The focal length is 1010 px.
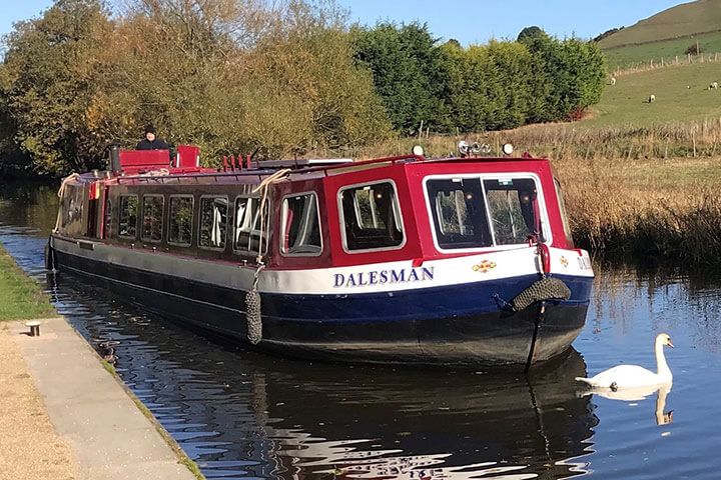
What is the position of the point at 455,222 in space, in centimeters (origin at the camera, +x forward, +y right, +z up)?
(1115, 105, 19)

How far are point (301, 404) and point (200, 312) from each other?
4.09m

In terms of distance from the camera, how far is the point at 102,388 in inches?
362

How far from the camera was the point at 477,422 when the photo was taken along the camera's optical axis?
9.55m

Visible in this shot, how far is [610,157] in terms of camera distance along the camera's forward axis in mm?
29547

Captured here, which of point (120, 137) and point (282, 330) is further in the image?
point (120, 137)

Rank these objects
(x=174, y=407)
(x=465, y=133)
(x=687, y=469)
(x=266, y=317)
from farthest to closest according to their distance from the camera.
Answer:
(x=465, y=133) > (x=266, y=317) > (x=174, y=407) > (x=687, y=469)

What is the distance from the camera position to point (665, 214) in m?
19.7

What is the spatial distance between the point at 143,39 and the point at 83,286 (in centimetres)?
2032

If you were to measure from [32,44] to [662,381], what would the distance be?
51286 mm

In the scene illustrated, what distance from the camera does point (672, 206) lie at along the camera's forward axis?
19.5m

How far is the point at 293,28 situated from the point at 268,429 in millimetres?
31959

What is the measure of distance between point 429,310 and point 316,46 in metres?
30.7

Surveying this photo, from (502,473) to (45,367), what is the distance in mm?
4708

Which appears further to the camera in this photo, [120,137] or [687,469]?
[120,137]

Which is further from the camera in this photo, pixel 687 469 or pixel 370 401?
pixel 370 401

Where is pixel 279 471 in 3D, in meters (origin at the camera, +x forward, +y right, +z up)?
(8.17, -0.65, -1.88)

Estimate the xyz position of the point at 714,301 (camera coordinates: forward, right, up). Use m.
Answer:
(15.45, 5.43, -0.94)

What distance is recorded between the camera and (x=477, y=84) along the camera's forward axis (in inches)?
2078

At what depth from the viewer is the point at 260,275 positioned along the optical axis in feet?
39.9

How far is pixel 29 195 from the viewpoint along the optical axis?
50938 millimetres

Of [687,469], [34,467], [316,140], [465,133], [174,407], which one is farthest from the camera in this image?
[465,133]

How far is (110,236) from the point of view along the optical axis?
18.4 m
